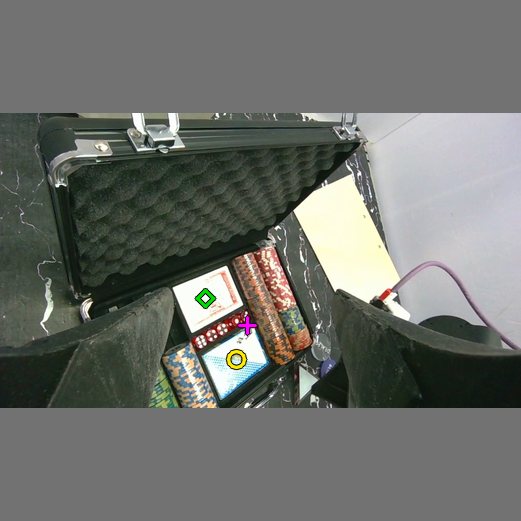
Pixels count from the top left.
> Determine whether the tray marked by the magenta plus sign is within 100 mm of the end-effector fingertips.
No
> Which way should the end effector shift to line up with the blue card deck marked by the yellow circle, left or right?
Left
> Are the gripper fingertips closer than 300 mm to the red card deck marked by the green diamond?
Yes
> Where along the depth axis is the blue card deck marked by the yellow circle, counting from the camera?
373 mm
